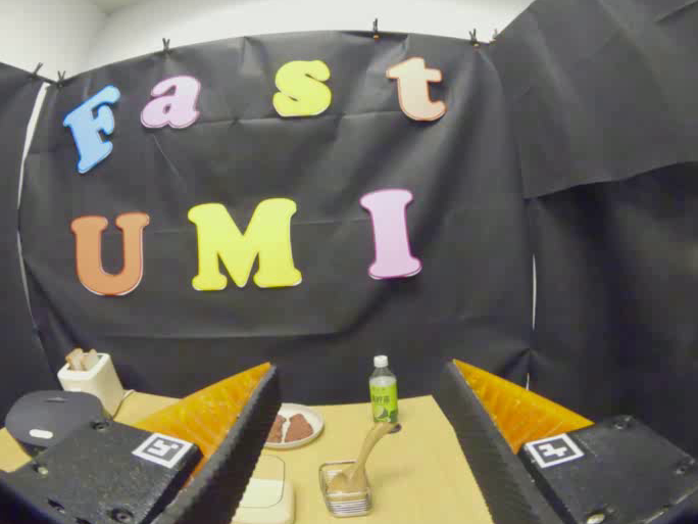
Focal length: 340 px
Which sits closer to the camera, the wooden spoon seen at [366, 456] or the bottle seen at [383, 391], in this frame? the wooden spoon
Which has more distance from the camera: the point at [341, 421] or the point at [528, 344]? the point at [528, 344]
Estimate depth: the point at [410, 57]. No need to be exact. 96 centimetres
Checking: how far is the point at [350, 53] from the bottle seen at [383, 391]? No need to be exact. 120 centimetres
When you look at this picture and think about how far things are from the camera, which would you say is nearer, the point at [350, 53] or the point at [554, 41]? the point at [554, 41]
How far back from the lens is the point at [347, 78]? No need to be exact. 96 centimetres
